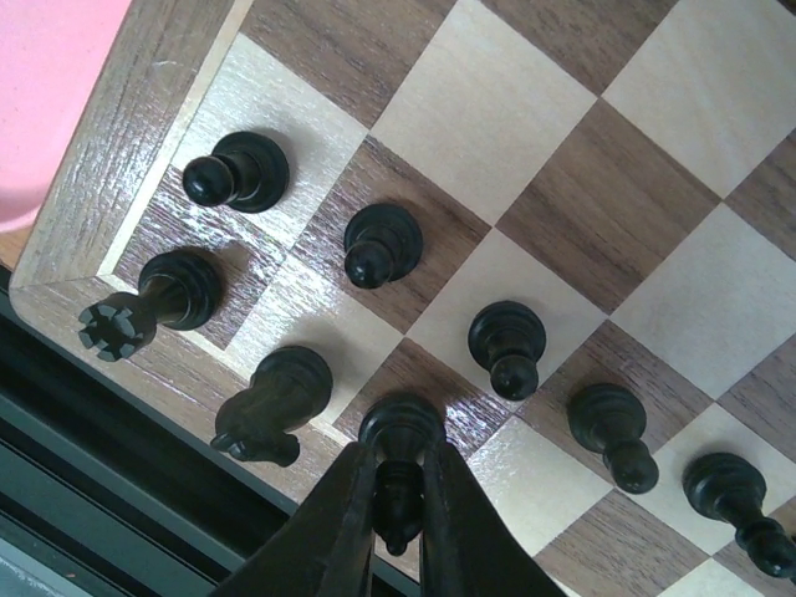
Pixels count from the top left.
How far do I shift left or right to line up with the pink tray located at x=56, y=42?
Left 3.4 inches
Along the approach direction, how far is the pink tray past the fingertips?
2.3 inches
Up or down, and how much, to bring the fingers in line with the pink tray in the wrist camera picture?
Up 3.0 inches
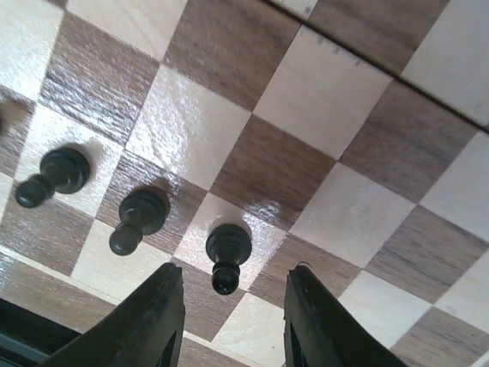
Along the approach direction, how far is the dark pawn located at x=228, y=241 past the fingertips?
0.7 inches
